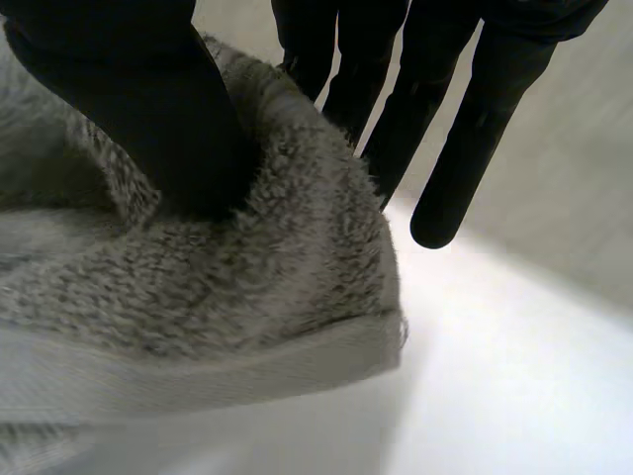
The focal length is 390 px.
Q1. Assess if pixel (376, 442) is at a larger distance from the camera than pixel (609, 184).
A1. no

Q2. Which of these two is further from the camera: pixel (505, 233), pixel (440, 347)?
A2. pixel (505, 233)

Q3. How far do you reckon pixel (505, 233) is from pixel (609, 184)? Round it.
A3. 5 inches

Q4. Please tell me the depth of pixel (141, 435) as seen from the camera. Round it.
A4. 9 inches

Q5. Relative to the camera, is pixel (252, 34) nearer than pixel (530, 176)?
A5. no

